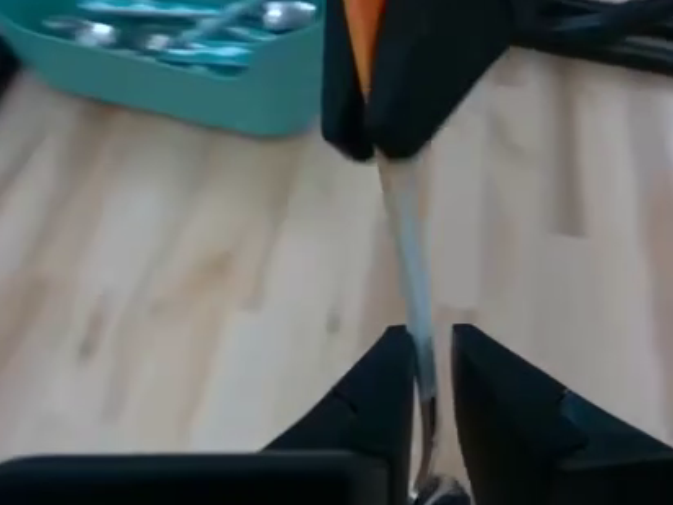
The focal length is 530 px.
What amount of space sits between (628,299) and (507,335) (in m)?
0.105

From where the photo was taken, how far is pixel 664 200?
43.3cm

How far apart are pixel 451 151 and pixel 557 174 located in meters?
0.094

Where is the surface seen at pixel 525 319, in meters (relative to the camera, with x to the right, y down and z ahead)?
(0.138, 0.049, 0.376)

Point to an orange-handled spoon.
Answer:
(412, 268)

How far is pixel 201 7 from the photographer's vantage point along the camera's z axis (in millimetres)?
511

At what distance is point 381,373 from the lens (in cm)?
8.0

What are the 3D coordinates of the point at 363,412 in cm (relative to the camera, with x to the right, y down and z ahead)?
(0.4, 2.1, 6.8)

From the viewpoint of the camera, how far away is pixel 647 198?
432 mm

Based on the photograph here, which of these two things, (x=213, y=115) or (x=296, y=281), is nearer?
(x=296, y=281)

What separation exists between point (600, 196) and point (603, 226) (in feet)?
0.096

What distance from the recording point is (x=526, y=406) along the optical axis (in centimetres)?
6.8

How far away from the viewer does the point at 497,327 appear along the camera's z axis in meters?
0.372

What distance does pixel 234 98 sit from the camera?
0.393 metres

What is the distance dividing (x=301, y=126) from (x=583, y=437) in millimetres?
411

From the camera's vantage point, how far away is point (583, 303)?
1.258 ft

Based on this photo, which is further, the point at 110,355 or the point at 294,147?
the point at 294,147

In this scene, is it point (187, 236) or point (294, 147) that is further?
point (294, 147)
